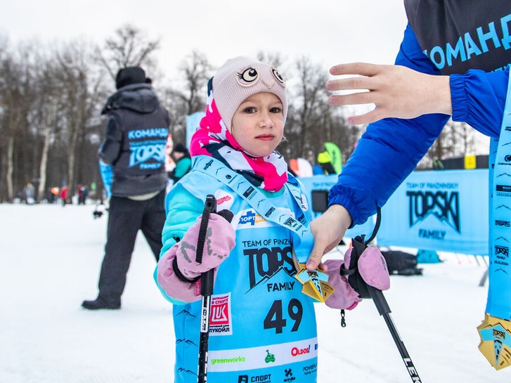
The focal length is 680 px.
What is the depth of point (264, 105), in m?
1.730
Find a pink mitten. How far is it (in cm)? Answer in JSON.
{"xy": [366, 272], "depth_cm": 145.6}
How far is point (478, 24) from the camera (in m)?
1.313
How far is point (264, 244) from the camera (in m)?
1.613
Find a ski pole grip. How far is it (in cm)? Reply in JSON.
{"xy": [204, 225], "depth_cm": 135.3}
